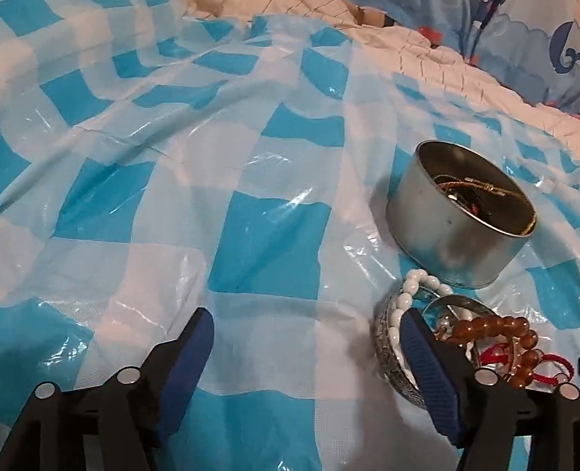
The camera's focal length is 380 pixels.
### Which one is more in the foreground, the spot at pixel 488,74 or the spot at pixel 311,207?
The spot at pixel 311,207.

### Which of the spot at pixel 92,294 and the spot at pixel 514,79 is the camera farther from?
The spot at pixel 514,79.

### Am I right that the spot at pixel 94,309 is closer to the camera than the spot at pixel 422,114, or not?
Yep.

